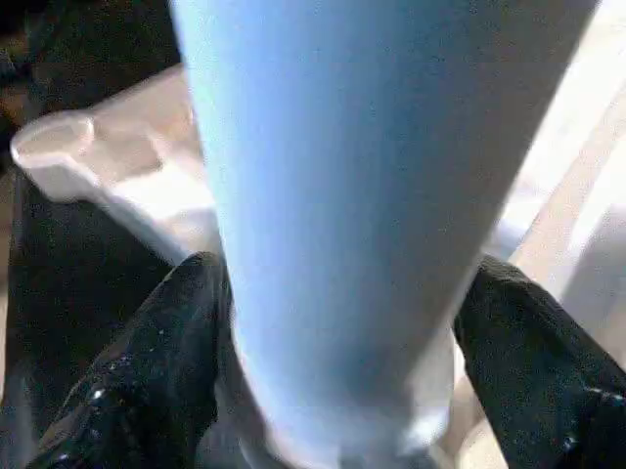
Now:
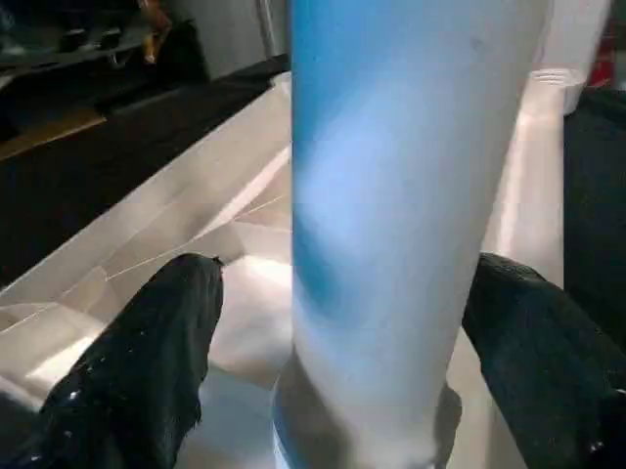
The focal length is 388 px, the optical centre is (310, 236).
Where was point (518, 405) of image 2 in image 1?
on the gripper
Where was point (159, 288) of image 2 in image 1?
on the gripper
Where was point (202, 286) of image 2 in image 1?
on the gripper
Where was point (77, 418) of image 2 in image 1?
on the gripper
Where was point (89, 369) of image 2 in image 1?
on the gripper
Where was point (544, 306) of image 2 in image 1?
on the gripper
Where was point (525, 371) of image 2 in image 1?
on the gripper
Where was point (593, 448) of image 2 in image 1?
on the gripper
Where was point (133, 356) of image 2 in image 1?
on the gripper
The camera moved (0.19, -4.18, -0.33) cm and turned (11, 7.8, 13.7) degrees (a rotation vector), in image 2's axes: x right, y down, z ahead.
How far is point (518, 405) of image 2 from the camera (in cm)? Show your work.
Match in image 1: it moves with the camera, so can't triangulate
Depth ≈ 7.4 cm
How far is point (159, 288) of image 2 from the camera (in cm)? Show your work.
Match in image 1: it moves with the camera, so can't triangulate
Depth ≈ 7.8 cm
